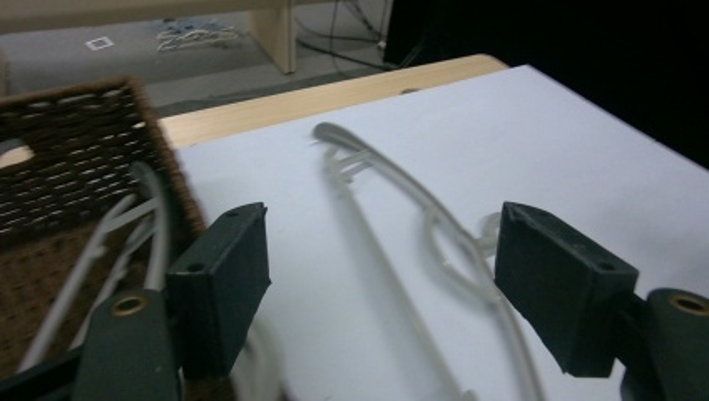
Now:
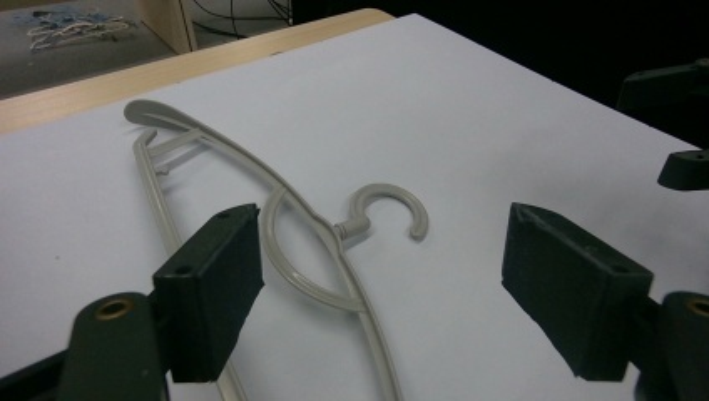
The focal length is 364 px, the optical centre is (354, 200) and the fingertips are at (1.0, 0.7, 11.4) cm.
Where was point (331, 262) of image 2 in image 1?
[472, 265]
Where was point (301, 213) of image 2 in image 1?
[448, 226]
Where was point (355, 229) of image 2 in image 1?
[490, 244]
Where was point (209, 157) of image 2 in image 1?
[371, 173]
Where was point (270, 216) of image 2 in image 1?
[428, 226]
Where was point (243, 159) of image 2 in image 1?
[401, 178]
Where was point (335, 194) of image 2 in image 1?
[470, 216]
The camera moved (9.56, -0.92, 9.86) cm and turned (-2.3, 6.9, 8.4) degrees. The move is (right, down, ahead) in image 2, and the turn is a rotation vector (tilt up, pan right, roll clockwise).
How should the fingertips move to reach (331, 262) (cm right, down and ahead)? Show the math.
Same point in image 1: (472, 265)
Lens distortion: small
With the camera's turn undone = (472, 265) rotated by (2.3, -6.9, -8.4) degrees = (432, 234)
Parallax in x = 432 - 331 = 101 px
Pixels from centre = 432 - 354 = 78 px
Depth = (focal length * move right - pixels from centre * move ahead) / parallax = (364 * 9.56 - 78 * 9.86) / 101 = (3479.84 - 769.08) / 101 = 2710.76 / 101 = 26.8 cm
Right of the camera = (x - centre x) * depth / focal length = (331 - 354) * 26.8 / 364 = -1.7 cm
Down from the camera = (y - centre y) * depth / focal length = (262 - 200) * 26.8 / 364 = 4.6 cm
From the fingertips = (right, down, depth) - fingertips = (-1.7, 4.6, 26.8) - (1.0, 0.7, 11.4) = (-2.7, 3.9, 15.4) cm
Would closing now pinch that exact spot? no
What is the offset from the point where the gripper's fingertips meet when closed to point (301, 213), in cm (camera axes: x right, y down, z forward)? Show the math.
Same point in image 1: (448, 226)
Lens distortion: small
With the camera's turn undone = (448, 226) rotated by (2.3, -6.9, -8.4) degrees = (404, 200)
Parallax in x = 404 - 301 = 103 px
Pixels from centre = 404 - 354 = 50 px
Depth = (focal length * move right - pixels from centre * move ahead) / parallax = (364 * 9.56 - 50 * 9.86) / 103 = (3479.84 - 493) / 103 = 2986.84 / 103 = 29.0 cm
Right of the camera = (x - centre x) * depth / focal length = (301 - 354) * 29.0 / 364 = -4.2 cm
Down from the camera = (y - centre y) * depth / focal length = (213 - 200) * 29.0 / 364 = 1.0 cm
From the fingertips = (right, down, depth) - fingertips = (-4.2, 1.0, 29.0) - (1.0, 0.7, 11.4) = (-5.2, 0.3, 17.6) cm
Would closing now pinch that exact spot? no
